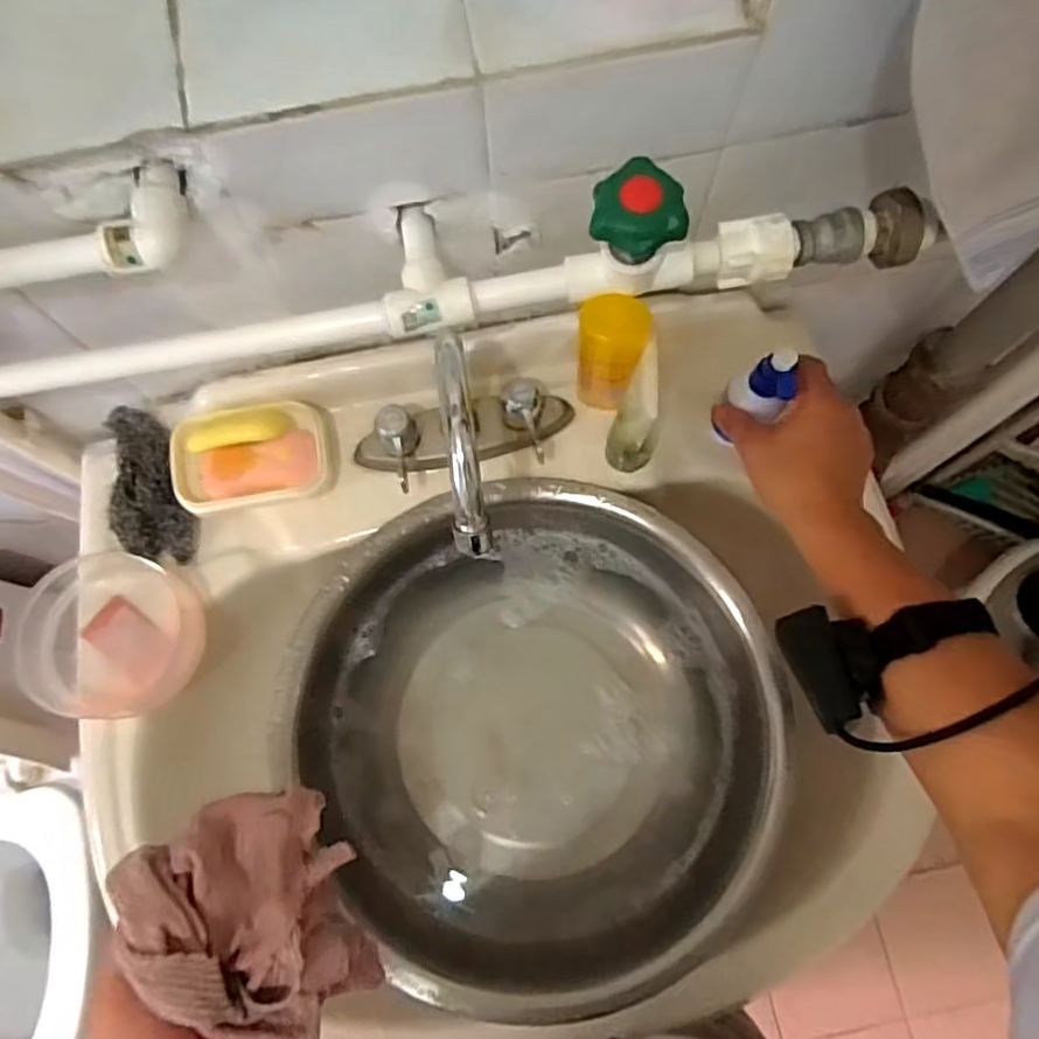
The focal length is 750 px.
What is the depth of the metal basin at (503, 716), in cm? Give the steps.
Opposite edges: (534, 479), (534, 1021)
Physical size ≈ 43.6 cm
Apparent size = 1021 - 479 = 542 px
Distance from the camera = focal length · physical size / apparent size = 750 · 43.6 / 542 = 60.3 cm
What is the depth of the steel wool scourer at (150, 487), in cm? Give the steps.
Opposite edges: (151, 413), (154, 562)
Physical size ≈ 11.9 cm
Apparent size = √((154 - 151)² + (562 - 413)²) = 149 px
Distance from the camera = focal length · physical size / apparent size = 750 · 11.9 / 149 = 59.9 cm
